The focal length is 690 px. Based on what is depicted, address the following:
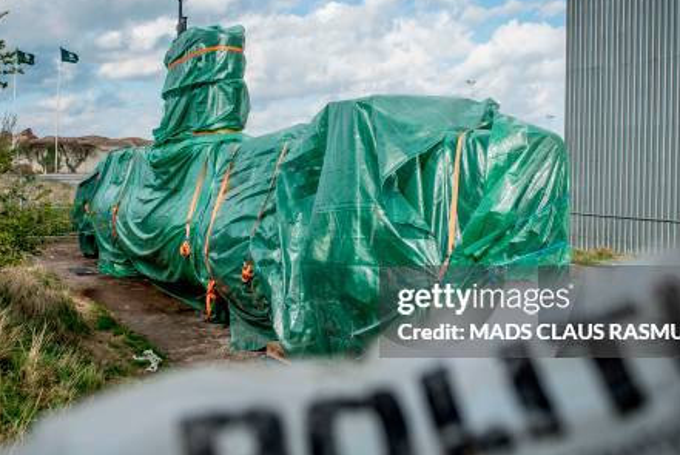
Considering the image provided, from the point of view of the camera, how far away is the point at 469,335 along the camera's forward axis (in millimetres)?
1388

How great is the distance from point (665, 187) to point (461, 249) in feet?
30.8

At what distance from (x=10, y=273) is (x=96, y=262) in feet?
19.6

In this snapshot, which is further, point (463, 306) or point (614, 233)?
point (614, 233)

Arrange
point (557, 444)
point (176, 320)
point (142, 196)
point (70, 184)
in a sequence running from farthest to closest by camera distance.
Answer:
point (70, 184), point (142, 196), point (176, 320), point (557, 444)

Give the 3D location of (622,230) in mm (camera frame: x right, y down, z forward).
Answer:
(5186, 48, 13138)

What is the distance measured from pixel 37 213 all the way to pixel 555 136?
179 inches

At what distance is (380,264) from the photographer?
184 inches

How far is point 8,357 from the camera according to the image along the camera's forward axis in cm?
432

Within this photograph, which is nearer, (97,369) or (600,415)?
(600,415)

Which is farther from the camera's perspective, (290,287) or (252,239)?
(252,239)

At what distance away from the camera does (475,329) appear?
1391mm

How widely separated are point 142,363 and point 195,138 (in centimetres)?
436

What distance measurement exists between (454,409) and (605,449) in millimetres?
256

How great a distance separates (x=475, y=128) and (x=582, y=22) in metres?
10.5

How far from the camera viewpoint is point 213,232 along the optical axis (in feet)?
23.9

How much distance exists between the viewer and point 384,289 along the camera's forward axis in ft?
15.5

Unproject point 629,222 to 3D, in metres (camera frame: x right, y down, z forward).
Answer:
(5.27, -0.09, 13.01)

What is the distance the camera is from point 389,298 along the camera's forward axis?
4.70 meters

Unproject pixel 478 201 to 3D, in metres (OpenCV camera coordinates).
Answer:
(0.94, -0.18, 4.75)

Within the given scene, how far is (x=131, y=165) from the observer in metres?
11.5

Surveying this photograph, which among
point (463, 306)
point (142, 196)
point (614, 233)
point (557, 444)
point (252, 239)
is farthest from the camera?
point (614, 233)

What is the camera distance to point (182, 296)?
358 inches
